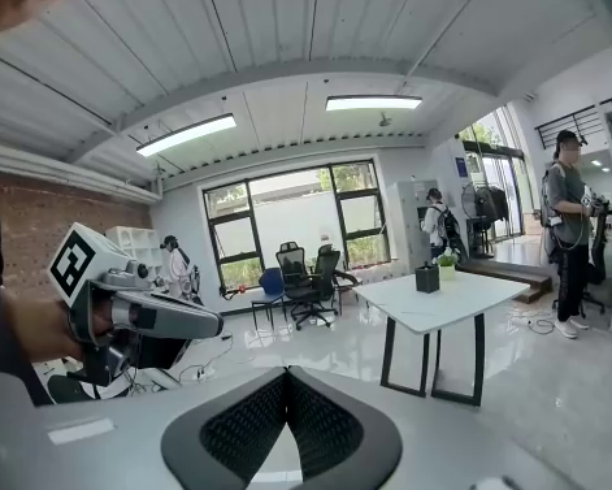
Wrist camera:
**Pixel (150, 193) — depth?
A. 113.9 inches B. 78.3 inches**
A

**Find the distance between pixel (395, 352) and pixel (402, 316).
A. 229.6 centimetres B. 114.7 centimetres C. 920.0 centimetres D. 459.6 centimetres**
B

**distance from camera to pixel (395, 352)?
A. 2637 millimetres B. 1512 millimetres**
B

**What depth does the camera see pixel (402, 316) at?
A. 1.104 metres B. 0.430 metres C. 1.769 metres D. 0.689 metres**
D

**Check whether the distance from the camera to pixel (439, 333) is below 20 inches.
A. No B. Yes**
A

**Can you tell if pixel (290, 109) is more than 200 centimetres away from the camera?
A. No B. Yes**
B

